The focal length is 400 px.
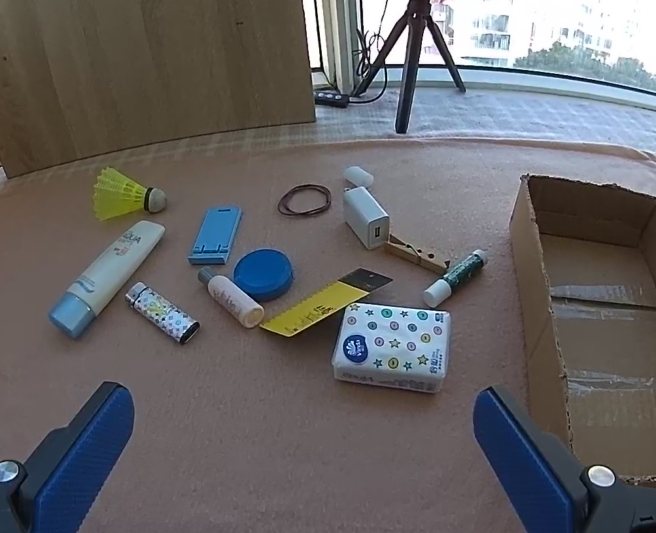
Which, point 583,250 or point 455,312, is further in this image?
point 583,250

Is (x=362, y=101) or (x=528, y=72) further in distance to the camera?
(x=528, y=72)

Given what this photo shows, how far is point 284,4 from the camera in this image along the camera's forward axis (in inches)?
16.92

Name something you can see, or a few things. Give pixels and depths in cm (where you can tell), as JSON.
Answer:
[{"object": "yellow shuttlecock", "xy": [125, 194], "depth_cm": 39.6}, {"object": "corrugated cardboard box", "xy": [538, 235]}]

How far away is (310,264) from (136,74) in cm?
38.1

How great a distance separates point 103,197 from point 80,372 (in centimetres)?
19.6

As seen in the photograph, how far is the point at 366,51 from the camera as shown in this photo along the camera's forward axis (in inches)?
20.64

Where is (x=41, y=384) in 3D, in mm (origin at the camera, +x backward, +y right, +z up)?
(-277, -249, -104)

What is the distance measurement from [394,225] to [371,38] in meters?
0.318

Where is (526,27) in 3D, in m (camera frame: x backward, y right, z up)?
(-0.558, 0.357, 0.419)

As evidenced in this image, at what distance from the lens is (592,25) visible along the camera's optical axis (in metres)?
0.532

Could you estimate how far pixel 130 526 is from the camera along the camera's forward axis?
0.204 m

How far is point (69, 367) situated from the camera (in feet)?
0.950

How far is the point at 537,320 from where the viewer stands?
25.3 centimetres

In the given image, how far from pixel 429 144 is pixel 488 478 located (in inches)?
15.19

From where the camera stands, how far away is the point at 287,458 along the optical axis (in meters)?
0.241

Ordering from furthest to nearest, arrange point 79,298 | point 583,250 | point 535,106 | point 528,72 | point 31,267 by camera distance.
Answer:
point 528,72
point 535,106
point 31,267
point 583,250
point 79,298

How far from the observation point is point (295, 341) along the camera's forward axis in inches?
11.87
